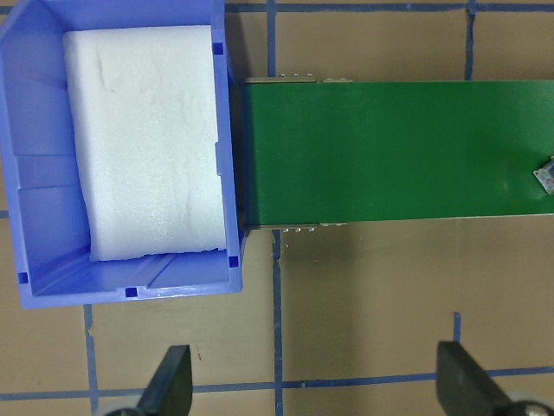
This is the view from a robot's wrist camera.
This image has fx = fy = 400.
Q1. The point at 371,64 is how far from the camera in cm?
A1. Roughly 49.1 centimetres.

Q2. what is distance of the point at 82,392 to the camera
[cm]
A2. Its depth is about 51.9 centimetres.

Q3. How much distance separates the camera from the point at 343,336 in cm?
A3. It's about 52.9 centimetres away.

